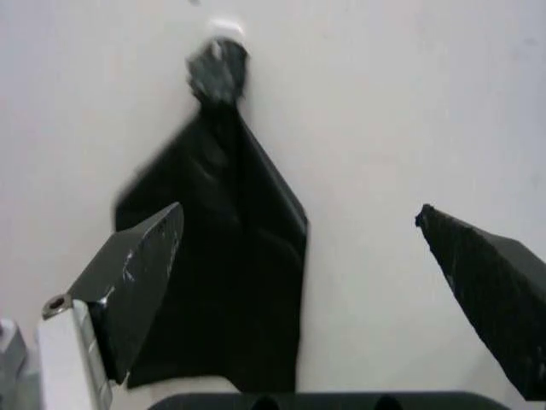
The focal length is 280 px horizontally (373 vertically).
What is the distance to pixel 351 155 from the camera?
0.41 metres

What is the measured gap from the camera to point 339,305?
45.0 centimetres

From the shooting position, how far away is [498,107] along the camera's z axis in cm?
37.0

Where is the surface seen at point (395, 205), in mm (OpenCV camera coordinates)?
(187, -2, 410)

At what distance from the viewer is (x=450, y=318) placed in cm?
42.9

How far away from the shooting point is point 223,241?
427mm

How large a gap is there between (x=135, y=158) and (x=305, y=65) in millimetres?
294

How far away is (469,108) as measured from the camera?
1.230 feet

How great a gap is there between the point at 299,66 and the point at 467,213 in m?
0.29

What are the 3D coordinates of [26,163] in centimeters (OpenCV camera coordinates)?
(-42.8, -5.7, 48.3)

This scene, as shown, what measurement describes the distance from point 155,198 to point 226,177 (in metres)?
0.11

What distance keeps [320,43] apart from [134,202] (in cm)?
32.0

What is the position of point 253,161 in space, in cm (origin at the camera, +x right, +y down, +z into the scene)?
(-2.3, -4.9, 39.6)

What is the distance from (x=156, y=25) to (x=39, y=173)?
293 millimetres

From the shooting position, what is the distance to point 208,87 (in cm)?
37.1

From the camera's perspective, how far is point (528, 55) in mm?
355

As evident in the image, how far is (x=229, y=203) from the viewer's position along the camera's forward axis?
0.42 metres

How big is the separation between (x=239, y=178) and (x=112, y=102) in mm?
232
